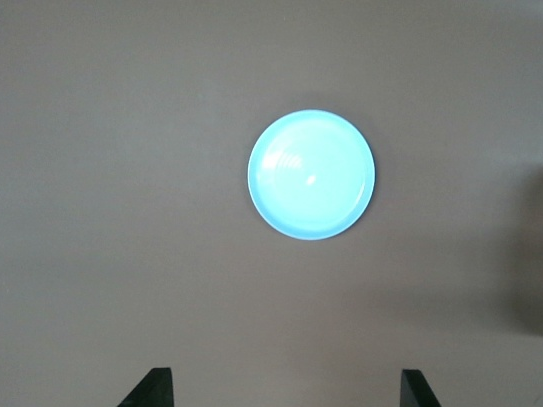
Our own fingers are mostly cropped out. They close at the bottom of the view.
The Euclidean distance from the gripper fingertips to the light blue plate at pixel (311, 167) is forty-five centimetres.
